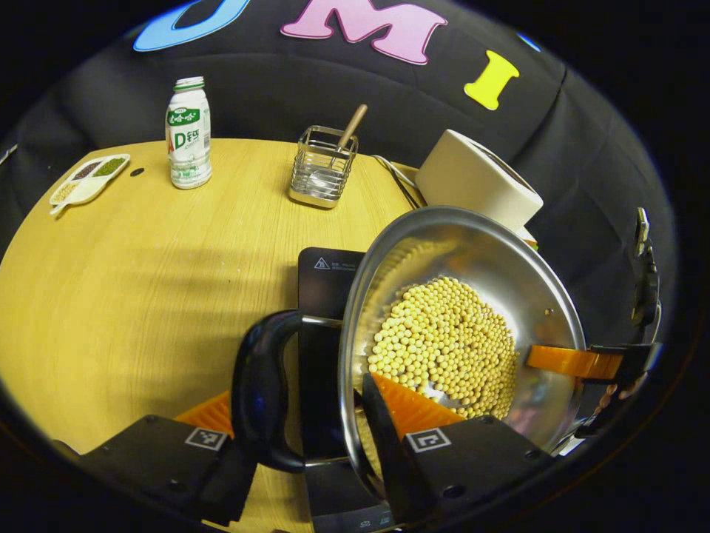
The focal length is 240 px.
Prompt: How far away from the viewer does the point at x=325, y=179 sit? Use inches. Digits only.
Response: 11.8

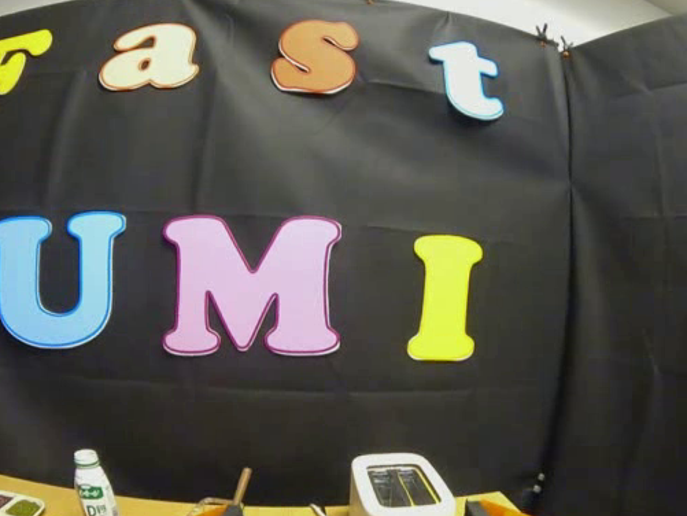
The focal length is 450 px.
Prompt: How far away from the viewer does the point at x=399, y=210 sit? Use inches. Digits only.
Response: 39.1

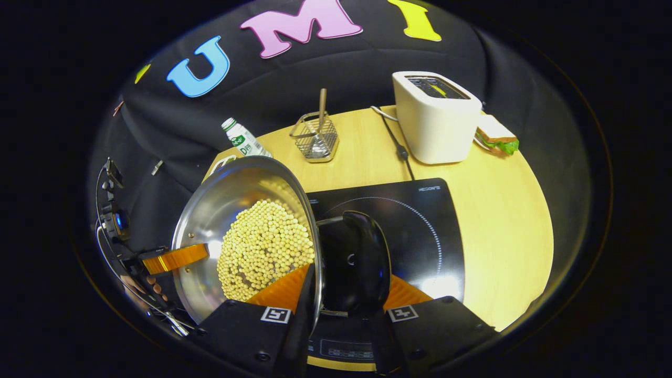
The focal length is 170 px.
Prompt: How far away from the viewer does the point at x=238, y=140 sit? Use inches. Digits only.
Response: 14.9

